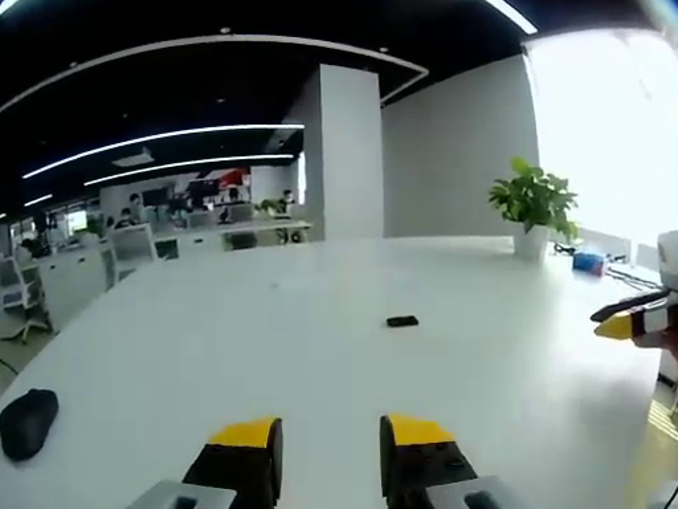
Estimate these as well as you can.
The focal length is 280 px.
Q1. How far away does the point at (356, 367) sit from the point where this was shot in metres? Just the number.
A1. 0.27

Q2. How far away does the point at (469, 105) sit from the point where this was shot in metres? Just the number.
A2. 2.31

Q3. How far away does the point at (486, 248) sit from the point where this was shot in metres? Just the number.
A3. 1.03

Q4. How far away does the point at (529, 117) sit from the point where this was shot in metres? Just the number.
A4. 1.78

Q5. How far away does the point at (293, 119) sit from the point where this was shot in metres? Just the number.
A5. 4.28

Q6. How far away does the point at (445, 176) sit from the point where this was shot in metres? Just the number.
A6. 2.78

